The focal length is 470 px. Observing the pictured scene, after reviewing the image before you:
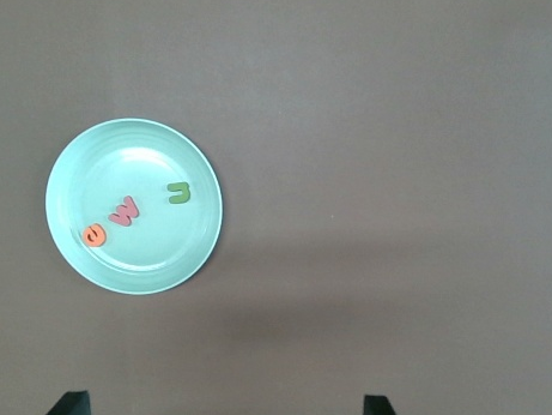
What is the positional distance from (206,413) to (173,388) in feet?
0.175

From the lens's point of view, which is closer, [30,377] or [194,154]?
[194,154]

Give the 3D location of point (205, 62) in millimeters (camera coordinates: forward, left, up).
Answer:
(526, 79, 161)

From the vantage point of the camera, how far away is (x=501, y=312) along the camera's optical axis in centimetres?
56.0

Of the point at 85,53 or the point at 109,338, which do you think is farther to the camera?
the point at 109,338

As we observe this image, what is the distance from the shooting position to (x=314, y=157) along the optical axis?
539 millimetres

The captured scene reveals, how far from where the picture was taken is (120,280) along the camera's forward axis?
53.3 cm

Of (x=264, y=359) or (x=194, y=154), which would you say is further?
(x=264, y=359)

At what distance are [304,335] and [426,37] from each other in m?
0.369

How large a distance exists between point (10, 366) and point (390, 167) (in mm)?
527

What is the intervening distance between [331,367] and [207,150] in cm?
30.2

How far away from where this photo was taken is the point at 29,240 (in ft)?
1.777

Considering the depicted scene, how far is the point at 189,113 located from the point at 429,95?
0.890 feet

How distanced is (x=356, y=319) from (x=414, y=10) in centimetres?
35.8

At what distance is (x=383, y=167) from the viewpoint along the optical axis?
54.1cm

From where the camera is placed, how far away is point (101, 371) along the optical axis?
0.559 m

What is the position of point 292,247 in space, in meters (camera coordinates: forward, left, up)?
(0.549, -0.019, -0.048)

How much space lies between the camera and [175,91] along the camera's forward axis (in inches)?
20.80

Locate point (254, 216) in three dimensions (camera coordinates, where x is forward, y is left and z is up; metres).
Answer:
(0.545, 0.026, -0.011)

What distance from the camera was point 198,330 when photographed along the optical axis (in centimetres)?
55.6

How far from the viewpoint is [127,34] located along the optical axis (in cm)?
52.0
